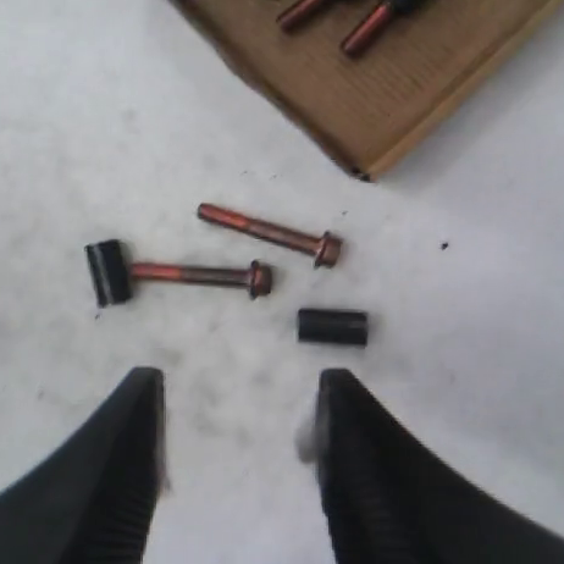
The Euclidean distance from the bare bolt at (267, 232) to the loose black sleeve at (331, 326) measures 6 centimeters.
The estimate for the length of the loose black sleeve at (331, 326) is 3 centimeters.
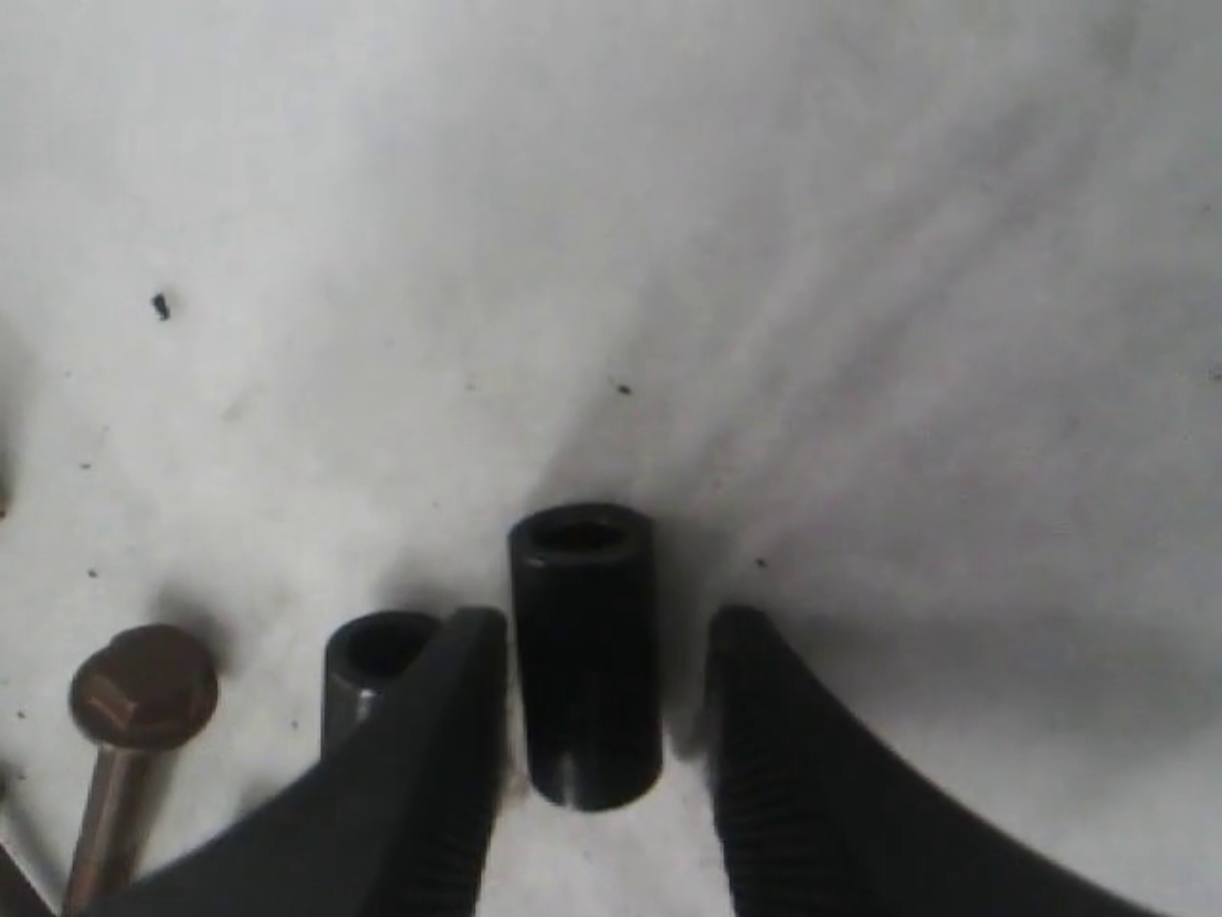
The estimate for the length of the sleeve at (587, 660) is 4 centimeters.
